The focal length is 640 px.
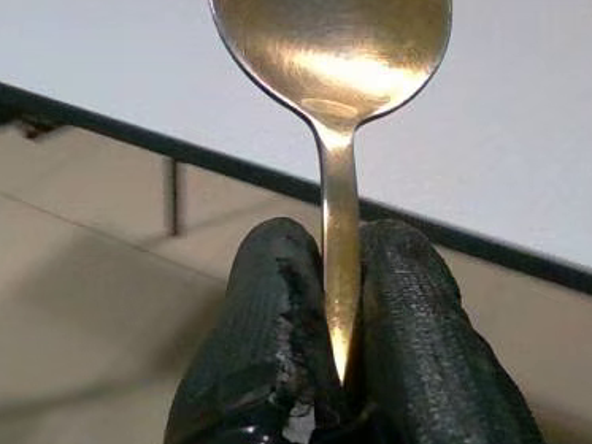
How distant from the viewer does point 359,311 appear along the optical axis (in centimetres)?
7.9

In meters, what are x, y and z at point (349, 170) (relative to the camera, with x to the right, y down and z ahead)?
(0.009, -0.009, 0.111)

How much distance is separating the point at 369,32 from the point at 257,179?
8.90 inches

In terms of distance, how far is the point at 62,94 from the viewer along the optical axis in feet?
1.312

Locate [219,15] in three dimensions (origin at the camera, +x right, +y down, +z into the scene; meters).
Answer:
(-0.014, -0.037, 0.114)

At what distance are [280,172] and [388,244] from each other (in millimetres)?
238

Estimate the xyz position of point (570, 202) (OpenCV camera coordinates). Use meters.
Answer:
(0.138, -0.010, 0.325)

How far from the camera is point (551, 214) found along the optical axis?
31.5 centimetres

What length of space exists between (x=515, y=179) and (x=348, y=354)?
288 millimetres

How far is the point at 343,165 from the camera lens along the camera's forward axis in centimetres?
11.1

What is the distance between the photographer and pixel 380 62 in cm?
11.7

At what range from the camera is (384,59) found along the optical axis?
0.117m

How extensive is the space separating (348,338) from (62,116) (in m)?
0.365

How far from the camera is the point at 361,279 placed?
0.084 metres

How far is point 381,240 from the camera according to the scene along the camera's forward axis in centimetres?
9.9

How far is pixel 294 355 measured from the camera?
0.207 feet

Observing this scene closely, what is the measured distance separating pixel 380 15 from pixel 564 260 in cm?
20.6
